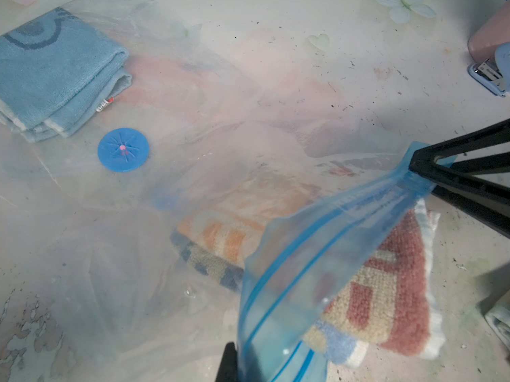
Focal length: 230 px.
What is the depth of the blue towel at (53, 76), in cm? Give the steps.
Real span ~ 12.4 cm
Opposite edges: (14, 30), (89, 118)
Span in the image = sqrt((89 - 14)**2 + (118 - 30)**2) = 116 px
Depth = focal length * real span / span in the image = 230 * 12.4 / 116 = 24.6 cm
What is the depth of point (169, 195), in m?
0.248
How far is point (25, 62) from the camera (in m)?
0.249
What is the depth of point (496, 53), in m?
0.331
